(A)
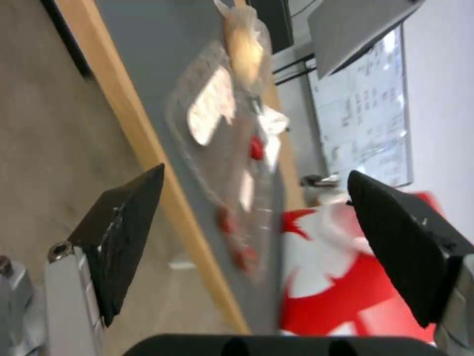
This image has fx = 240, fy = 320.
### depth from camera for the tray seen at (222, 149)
328 millimetres.

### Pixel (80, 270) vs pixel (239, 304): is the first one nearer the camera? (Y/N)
Y.

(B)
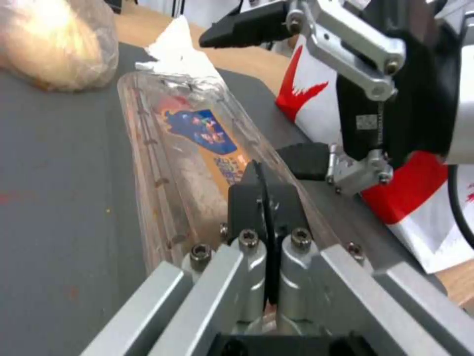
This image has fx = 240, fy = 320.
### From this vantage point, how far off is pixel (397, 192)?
235 millimetres.

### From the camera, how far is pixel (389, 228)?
258 millimetres.

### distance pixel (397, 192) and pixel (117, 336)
257 millimetres.

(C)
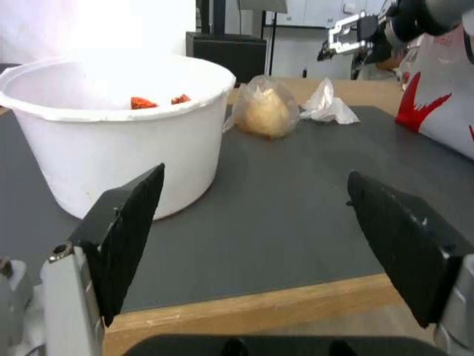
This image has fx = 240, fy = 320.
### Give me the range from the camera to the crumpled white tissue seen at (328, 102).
473 millimetres.

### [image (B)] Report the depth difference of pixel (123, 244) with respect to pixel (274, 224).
45 millimetres.

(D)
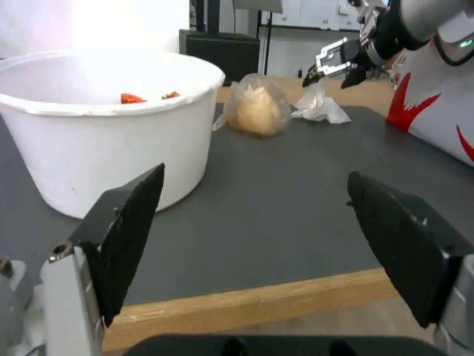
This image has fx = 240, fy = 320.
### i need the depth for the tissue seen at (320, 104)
475 millimetres.

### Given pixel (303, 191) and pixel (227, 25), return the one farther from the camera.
Pixel (227, 25).

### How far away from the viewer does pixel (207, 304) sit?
177 millimetres.

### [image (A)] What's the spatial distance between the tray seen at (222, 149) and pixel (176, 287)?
1151 millimetres.

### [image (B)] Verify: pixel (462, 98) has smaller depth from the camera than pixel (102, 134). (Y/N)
Y.

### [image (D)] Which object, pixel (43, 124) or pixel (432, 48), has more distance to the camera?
Pixel (432, 48).

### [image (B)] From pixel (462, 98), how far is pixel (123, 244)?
176 millimetres.

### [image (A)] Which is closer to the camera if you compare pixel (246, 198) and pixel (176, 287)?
Pixel (246, 198).

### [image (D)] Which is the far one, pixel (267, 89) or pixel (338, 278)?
Pixel (267, 89).

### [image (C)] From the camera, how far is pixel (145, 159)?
193 millimetres.

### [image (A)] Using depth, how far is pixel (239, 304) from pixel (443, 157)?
3481 millimetres.

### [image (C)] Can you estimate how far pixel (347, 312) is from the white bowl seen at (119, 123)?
214 millimetres.

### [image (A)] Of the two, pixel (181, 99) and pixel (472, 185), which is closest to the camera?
Pixel (181, 99).

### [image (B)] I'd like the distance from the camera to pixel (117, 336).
62 millimetres.

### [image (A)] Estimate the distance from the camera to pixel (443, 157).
2784 millimetres.

